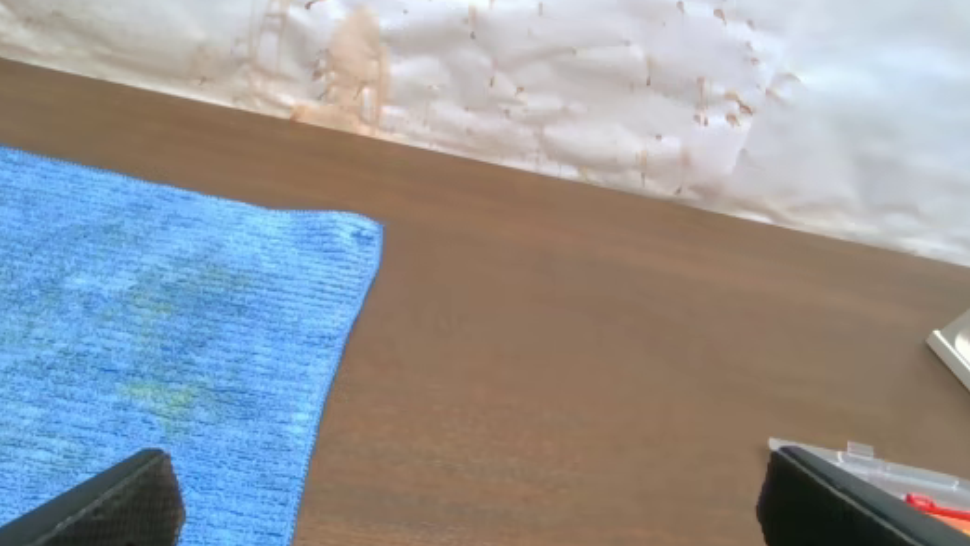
Q1. By how much, and which way, is the cloth seen at (116, 311) off to the side of the gripper?
A1. Left: 0.202 metres.

Q2. Estimate depth: the cloth seen at (116, 311).
A2. Approximately 0.333 metres.

